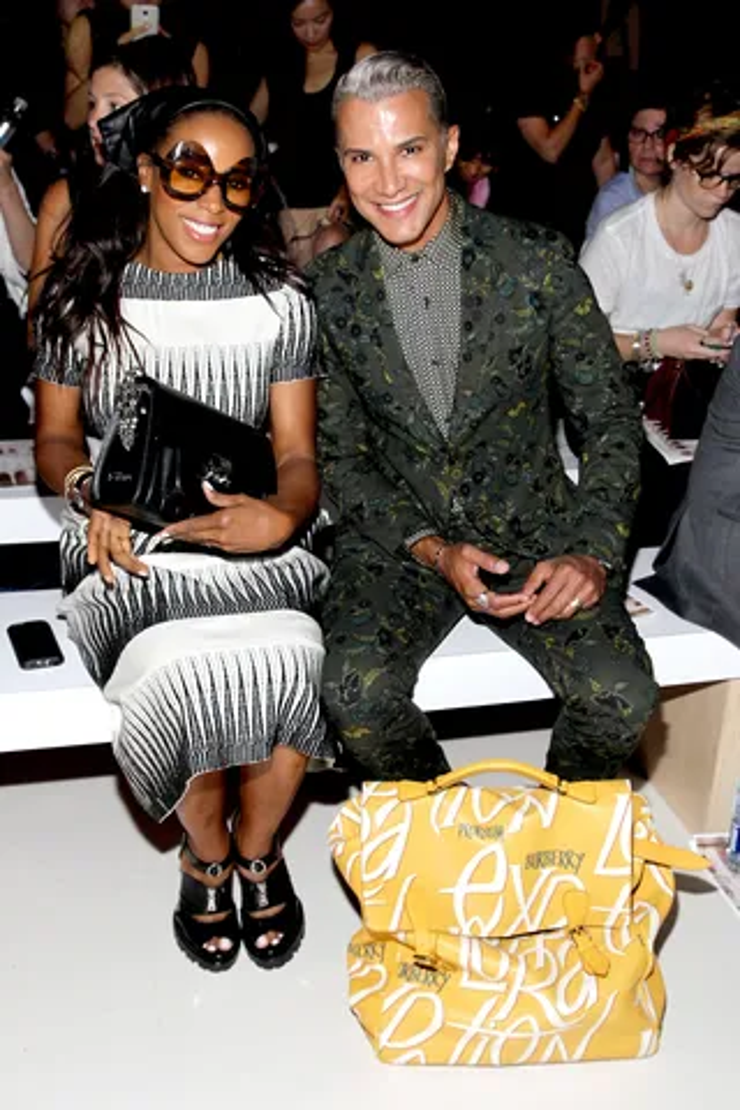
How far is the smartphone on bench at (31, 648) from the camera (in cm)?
244.9
